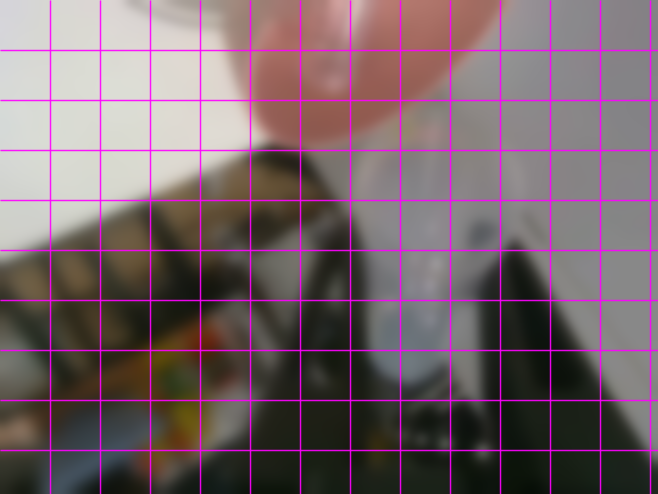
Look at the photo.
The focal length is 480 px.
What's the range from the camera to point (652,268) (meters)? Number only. 0.308
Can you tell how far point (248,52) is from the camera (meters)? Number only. 0.173
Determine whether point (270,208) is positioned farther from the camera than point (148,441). yes
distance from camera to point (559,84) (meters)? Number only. 0.309
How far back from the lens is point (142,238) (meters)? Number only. 0.864
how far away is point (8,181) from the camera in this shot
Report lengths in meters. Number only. 0.278
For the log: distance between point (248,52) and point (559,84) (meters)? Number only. 0.232
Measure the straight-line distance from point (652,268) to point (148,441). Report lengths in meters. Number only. 0.813
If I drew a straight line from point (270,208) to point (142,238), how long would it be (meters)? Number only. 1.158
